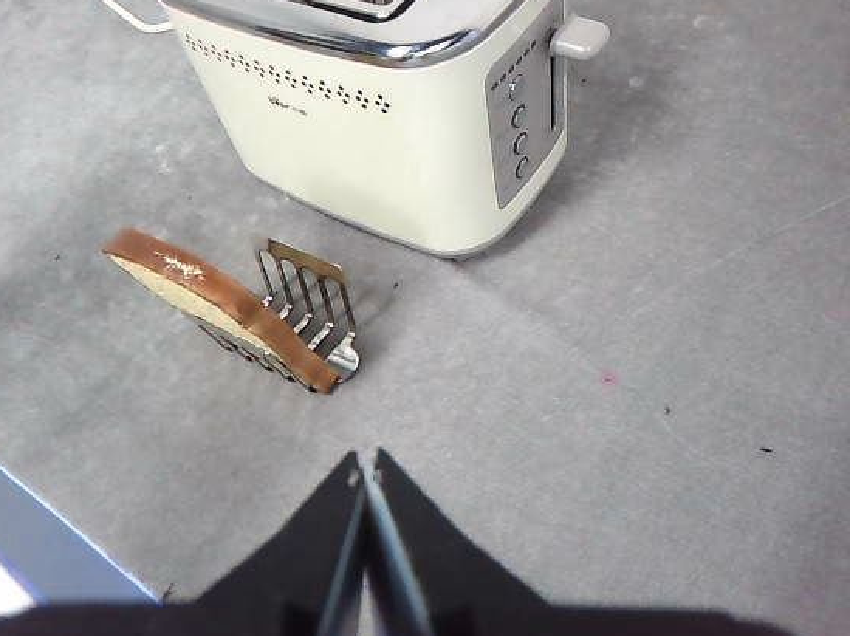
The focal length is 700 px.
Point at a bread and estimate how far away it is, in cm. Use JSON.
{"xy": [177, 274], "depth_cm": 34.1}
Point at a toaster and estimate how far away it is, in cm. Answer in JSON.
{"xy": [394, 95], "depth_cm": 37.0}
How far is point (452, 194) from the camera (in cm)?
42.5
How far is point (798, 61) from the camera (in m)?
0.518
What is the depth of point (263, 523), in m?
0.421
